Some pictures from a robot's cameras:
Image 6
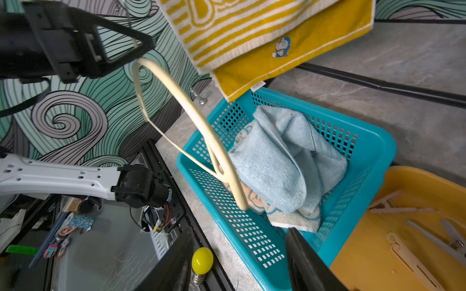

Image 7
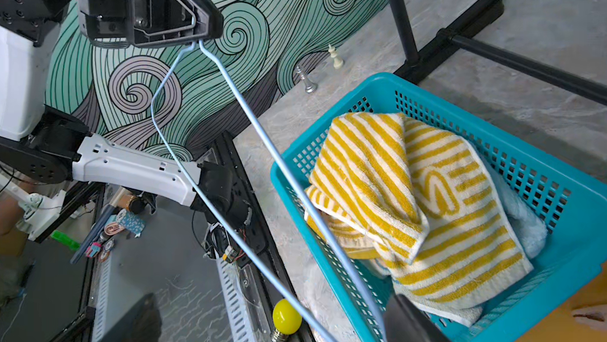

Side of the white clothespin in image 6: right.
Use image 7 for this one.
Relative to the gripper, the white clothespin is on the right.
